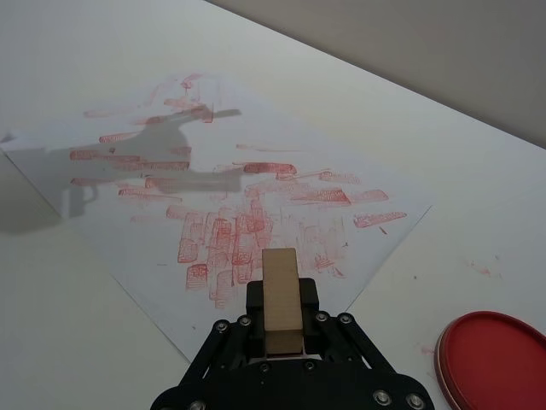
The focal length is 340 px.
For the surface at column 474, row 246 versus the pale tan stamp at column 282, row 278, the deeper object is the surface at column 474, row 246.
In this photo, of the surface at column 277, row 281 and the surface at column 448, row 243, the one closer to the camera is the surface at column 277, row 281.
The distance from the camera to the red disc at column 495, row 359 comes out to sixteen centimetres.
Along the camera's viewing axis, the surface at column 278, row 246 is twenty-two centimetres out.
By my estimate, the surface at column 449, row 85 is thirty-five centimetres from the camera.
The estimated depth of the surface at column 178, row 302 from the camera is nineteen centimetres.
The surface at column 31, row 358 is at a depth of sixteen centimetres.
